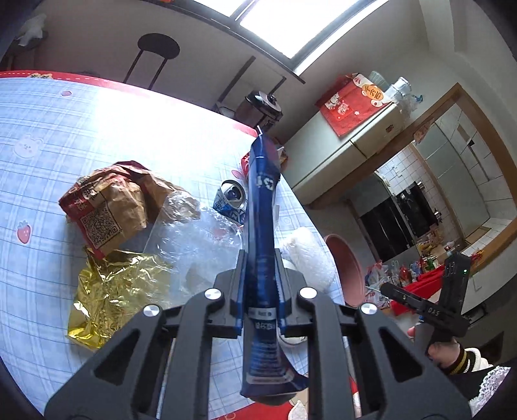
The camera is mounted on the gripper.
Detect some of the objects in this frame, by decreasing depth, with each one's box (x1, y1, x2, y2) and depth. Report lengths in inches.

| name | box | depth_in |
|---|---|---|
| red cloth cover | [316, 74, 391, 136] | 52.9 |
| electric pressure cooker | [234, 90, 283, 132] | 43.9 |
| pink plastic basin | [324, 234, 365, 307] | 25.2 |
| clear plastic bag | [280, 227, 335, 292] | 12.9 |
| blue aluminum can | [213, 180, 246, 225] | 12.9 |
| brown paper bag | [59, 161, 183, 259] | 6.1 |

